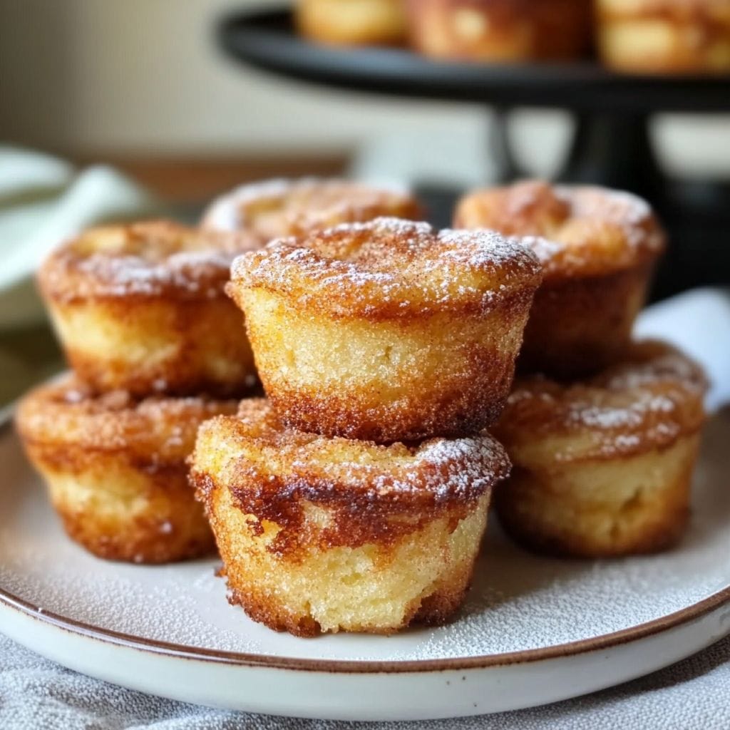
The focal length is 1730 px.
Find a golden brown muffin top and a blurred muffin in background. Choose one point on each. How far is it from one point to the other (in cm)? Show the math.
Golden brown muffin top: at (342, 464), depth ≈ 30.4 cm
Blurred muffin in background: at (304, 206), depth ≈ 40.1 cm
Difference across the image ≈ 5.5 cm
Depth difference = 40.1 − 30.4 = 9.7 cm
Distance = √(difference across the image² + depth difference²) = √(5.5² + 9.7²) = 11.2 cm
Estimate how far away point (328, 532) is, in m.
0.305
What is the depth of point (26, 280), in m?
0.452
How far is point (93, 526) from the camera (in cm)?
35.4
